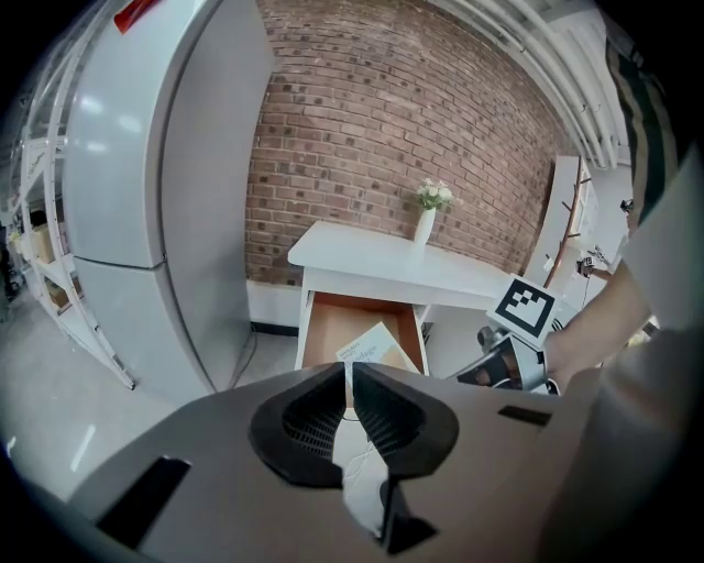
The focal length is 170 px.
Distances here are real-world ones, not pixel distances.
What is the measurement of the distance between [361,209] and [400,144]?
0.398 m

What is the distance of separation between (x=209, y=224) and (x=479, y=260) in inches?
60.52

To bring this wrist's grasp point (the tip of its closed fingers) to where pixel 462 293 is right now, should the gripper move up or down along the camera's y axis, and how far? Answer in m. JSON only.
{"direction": "up", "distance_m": 0.032}

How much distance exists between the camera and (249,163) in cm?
62.0

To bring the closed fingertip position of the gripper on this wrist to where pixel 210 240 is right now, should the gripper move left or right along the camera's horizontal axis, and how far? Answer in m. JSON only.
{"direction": "left", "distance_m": 0.484}

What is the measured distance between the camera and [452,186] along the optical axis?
797 millimetres

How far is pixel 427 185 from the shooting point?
2.170ft

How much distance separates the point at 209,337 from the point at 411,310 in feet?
2.336

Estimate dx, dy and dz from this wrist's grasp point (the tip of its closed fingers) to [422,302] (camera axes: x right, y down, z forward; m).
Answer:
(0.171, -0.007, 0.292)

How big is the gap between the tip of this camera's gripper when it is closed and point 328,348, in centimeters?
36.1

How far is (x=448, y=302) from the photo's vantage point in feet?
1.330

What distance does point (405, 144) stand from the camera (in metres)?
0.672

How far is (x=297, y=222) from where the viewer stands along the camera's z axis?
2.613 feet

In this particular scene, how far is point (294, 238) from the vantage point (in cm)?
83.2

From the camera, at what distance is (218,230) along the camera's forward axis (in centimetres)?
48.6

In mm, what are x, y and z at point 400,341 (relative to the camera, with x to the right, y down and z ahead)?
(145, 170, 471)

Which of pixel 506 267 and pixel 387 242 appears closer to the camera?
pixel 387 242

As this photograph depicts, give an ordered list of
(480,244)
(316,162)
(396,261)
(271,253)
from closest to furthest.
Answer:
(396,261), (316,162), (271,253), (480,244)

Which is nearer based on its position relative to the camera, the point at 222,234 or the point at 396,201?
the point at 222,234

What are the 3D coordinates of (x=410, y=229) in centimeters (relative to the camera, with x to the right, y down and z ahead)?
(33.0, -31.3, 88.6)

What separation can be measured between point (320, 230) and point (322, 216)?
273mm

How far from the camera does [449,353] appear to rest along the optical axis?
781mm

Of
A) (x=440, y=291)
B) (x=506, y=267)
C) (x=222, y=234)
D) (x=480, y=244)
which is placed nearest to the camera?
(x=440, y=291)

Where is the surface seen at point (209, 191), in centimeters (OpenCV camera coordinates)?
(-44.0, -28.7, 38.0)

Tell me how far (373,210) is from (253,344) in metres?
1.075

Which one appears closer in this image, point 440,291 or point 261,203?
point 440,291

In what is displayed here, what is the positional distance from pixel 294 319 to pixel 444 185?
1.155 m
